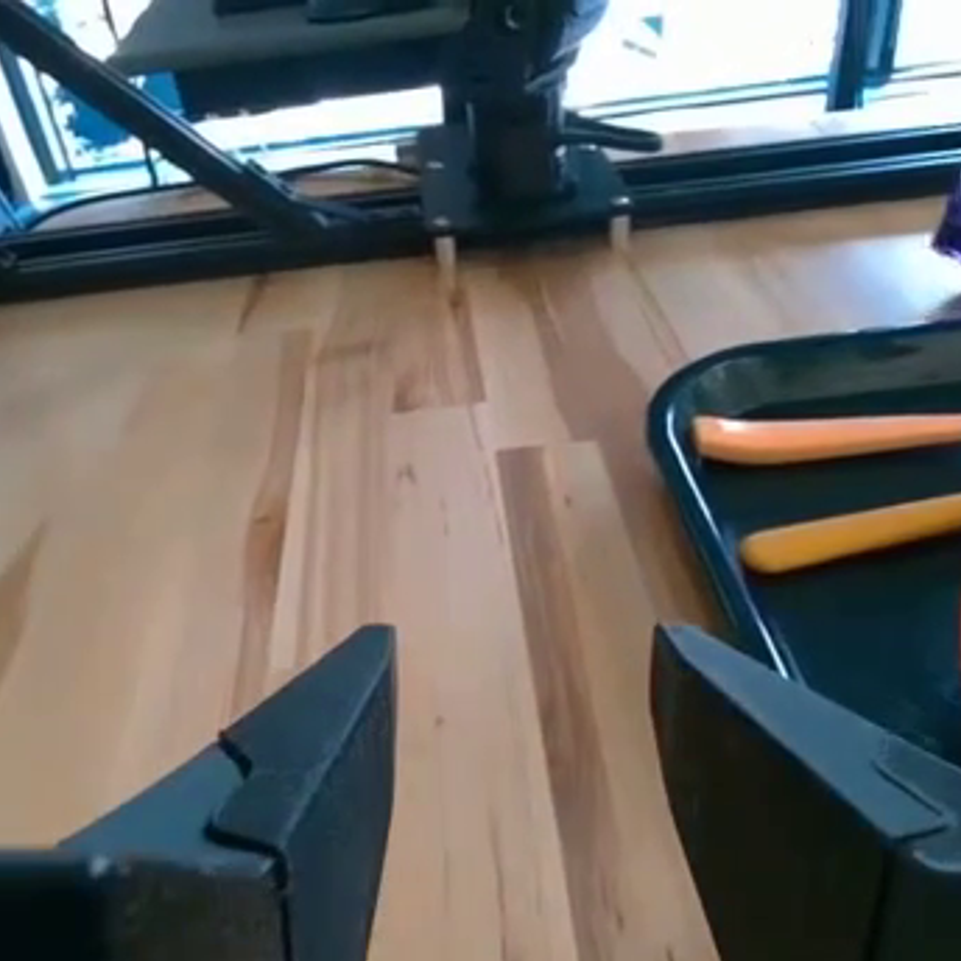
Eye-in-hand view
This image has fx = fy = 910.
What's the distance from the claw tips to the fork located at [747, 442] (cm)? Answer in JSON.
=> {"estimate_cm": 27.2}
